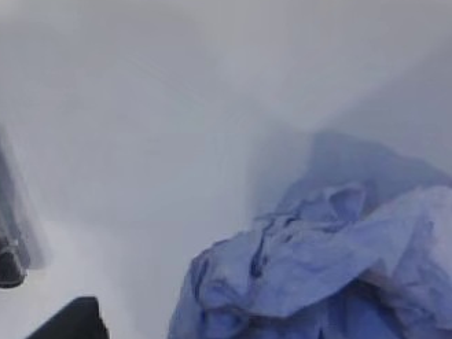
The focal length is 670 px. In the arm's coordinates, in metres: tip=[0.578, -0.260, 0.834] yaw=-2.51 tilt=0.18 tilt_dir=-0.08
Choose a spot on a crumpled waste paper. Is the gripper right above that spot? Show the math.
Crumpled waste paper: at (348, 309)
Where the gripper would land: (288, 314)
Error right in the picture ≈ 0.010 m
Error up in the picture ≈ 0.000 m
Picture right, in the arm's axes = (cos(yaw), sin(yaw)) = (cos(-2.51), sin(-2.51)) = (-0.807, -0.590)
Picture up, in the arm's axes = (-sin(yaw), cos(yaw)) = (0.590, -0.807)
Move = error right * picture right + error up * picture up = 0.010 * (-0.807, -0.590) + 0.000 * (0.590, -0.807) = (-0.008, -0.006) m
Target = tip + move = (0.578, -0.260) + (-0.008, -0.006) = (0.570, -0.266) m
Distance to move = sqrt((-0.008)^2 + (-0.006)^2) = 0.010 m
Lined up (within 0.02 m)? 0.010 < 0.02, so yes
